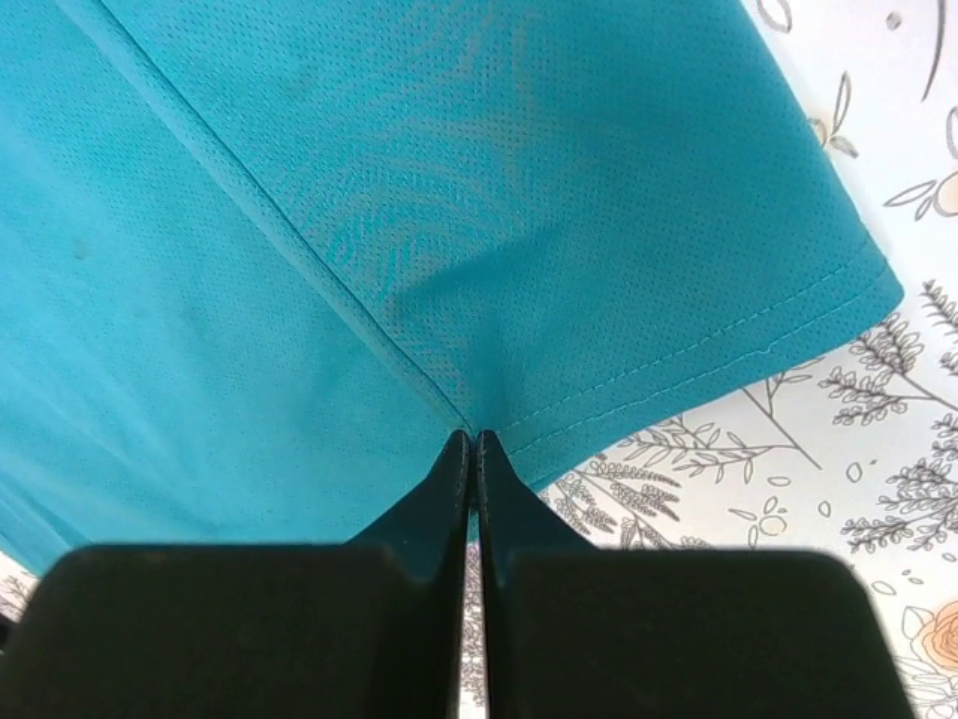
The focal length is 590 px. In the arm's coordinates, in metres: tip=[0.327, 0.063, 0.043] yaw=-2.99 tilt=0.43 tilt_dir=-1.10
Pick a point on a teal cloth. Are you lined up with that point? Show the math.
Teal cloth: pixel (315, 235)
Spot straight below the gripper: (488, 391)
Error right in the image ≈ -0.049 m
Error up in the image ≈ 0.044 m
Image right, in the arm's axes = (cos(yaw), sin(yaw)) = (cos(-2.99), sin(-2.99)) = (-0.989, -0.151)
Image up, in the arm's axes = (-sin(yaw), cos(yaw)) = (0.151, -0.989)
Move = error right × image right + error up × image up = -0.049 × (-0.989, -0.151) + 0.044 × (0.151, -0.989) = (0.055, -0.036) m
Target = tip + move = (0.327, 0.063) + (0.055, -0.036) = (0.382, 0.027) m
Length of the move = √(0.055² + (-0.036)²) = 0.066 m
Lined up (within 0.02 m)? 0.066 ≥ 0.02, so no
